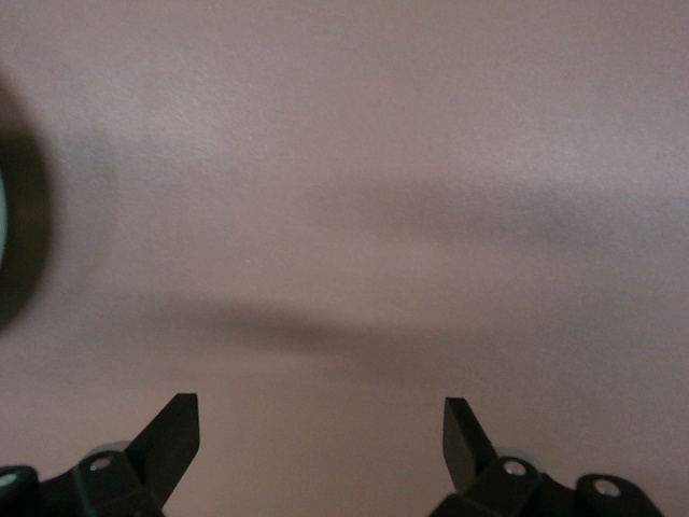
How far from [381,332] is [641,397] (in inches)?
6.36

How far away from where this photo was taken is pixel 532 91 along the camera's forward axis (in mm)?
210

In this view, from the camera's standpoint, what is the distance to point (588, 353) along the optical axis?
0.241 metres

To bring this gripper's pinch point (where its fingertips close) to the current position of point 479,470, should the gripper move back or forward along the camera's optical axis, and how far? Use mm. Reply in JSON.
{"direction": "back", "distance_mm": 52}

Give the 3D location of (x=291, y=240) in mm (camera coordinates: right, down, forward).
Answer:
(-31, -12, 227)

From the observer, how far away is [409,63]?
0.208m

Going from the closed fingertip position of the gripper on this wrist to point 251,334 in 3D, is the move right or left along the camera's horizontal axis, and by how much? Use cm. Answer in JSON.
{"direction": "left", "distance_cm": 4.5}

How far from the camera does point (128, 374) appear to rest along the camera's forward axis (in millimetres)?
245

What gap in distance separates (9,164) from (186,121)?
0.098 m

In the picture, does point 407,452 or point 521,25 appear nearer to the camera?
point 521,25

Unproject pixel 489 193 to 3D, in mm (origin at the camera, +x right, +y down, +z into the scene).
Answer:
(75, -37, 221)

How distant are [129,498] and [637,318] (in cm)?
26.0

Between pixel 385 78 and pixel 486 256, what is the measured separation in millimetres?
108

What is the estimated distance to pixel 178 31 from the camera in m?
0.205

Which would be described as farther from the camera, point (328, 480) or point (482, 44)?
point (328, 480)

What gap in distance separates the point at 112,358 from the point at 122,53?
0.547 ft

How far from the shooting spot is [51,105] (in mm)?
213

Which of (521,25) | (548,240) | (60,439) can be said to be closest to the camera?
(521,25)

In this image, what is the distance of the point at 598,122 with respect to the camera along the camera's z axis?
21.3 cm

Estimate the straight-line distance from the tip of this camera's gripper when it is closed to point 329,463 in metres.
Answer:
0.112

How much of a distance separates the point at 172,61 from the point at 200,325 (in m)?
0.140

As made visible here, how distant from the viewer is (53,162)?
21.9cm

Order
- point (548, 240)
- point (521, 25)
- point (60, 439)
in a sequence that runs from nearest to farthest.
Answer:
point (521, 25) → point (548, 240) → point (60, 439)

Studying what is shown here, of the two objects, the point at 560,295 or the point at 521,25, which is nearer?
the point at 521,25

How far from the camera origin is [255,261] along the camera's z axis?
0.230m

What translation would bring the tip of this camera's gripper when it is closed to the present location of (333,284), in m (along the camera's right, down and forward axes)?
(0.002, -0.050, 0.068)

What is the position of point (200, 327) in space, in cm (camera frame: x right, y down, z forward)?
(-8.4, 3.7, 23.8)
